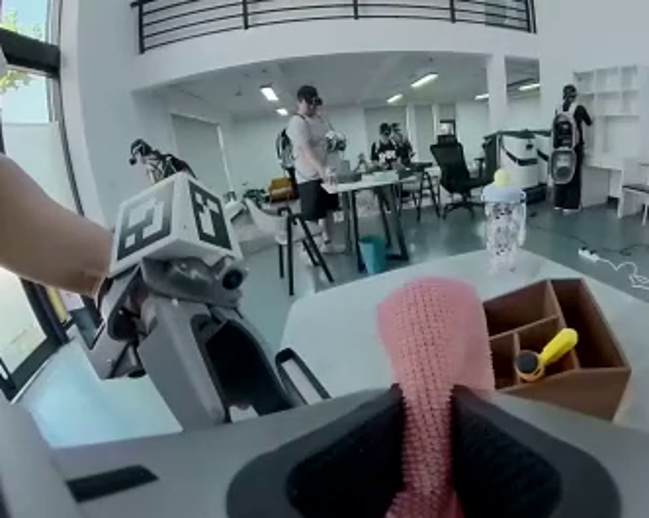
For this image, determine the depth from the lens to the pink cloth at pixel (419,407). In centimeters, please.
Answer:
I'd estimate 9.4 centimeters.
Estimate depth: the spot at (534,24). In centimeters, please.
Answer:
307.7 centimeters from the camera.
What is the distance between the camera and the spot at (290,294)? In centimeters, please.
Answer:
It's 267.6 centimeters away.
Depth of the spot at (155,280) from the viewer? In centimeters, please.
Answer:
19.9 centimeters or so.
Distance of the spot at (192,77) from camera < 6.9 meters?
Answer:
Yes
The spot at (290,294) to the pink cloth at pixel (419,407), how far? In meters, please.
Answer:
Roughly 2.615 meters in a straight line.
